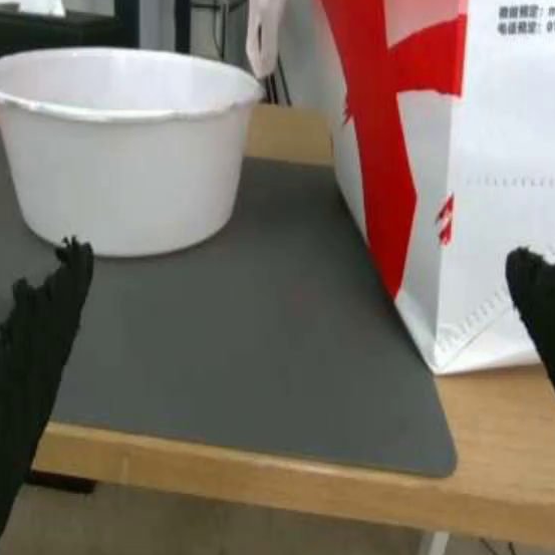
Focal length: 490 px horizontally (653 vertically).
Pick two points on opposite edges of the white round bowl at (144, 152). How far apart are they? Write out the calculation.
Real size ≈ 18.4 cm
Edges: (6, 152), (243, 152)
Apparent size = 243 − 6 = 237 px
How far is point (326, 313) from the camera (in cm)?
35.7
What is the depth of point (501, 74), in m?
0.263
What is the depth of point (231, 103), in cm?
37.0
